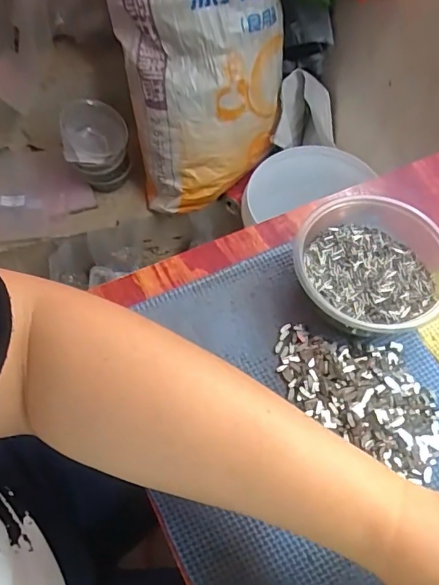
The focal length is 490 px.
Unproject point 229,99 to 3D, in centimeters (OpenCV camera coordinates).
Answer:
(1.8, -33.9, 93.2)

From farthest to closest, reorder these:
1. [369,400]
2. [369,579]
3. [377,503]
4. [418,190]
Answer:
[418,190], [369,400], [369,579], [377,503]

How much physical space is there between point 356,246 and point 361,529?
0.232 m

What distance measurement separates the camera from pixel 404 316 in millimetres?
350

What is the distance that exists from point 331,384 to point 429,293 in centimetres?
9.9

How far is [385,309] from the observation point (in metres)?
0.353

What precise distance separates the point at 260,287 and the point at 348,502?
220 millimetres

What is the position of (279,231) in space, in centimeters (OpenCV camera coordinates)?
(5.3, -5.1, 44.3)

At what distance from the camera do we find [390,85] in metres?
0.930

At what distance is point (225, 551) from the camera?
0.949 feet

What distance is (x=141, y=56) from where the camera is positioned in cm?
95.5

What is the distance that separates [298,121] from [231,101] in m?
0.238

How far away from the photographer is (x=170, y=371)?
0.779 feet

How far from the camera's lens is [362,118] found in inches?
41.52

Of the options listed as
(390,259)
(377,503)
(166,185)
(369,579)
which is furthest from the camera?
(166,185)

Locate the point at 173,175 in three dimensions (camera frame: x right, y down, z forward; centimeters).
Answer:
(-9.4, -23.2, 103.7)

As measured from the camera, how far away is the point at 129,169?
113.1cm

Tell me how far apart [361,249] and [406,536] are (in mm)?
232

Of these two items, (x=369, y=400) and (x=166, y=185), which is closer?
(x=369, y=400)

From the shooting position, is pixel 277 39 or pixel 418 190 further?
pixel 277 39

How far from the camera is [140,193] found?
1.133 meters

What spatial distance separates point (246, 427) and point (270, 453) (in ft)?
0.053
